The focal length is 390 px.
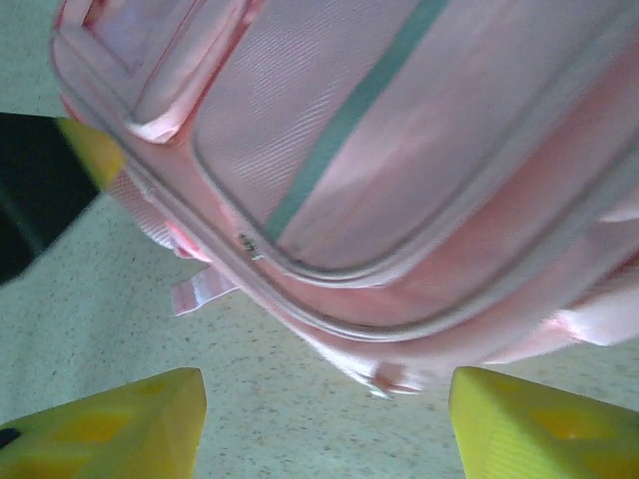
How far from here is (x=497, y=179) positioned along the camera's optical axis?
0.137 metres

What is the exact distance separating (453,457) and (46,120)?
26.9 centimetres

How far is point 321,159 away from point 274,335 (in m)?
0.169

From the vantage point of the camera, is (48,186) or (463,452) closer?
(463,452)

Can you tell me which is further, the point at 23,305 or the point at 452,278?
the point at 23,305

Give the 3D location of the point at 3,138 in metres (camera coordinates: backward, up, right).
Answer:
(-0.147, 0.040, -0.120)

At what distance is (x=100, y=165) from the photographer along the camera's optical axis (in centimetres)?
17.2

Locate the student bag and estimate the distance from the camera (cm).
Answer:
(399,170), 14.3 cm

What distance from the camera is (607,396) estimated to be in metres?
0.200

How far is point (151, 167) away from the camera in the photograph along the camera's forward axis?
234 mm

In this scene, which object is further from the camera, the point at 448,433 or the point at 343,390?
the point at 343,390

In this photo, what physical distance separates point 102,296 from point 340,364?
0.955 feet

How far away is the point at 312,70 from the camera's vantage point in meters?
0.171

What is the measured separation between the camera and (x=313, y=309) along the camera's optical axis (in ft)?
0.584

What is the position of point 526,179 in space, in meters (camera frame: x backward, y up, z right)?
(-0.141, 0.023, 0.075)

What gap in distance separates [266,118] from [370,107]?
0.171 feet

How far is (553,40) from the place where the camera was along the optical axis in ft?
0.418

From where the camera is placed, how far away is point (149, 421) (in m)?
0.067
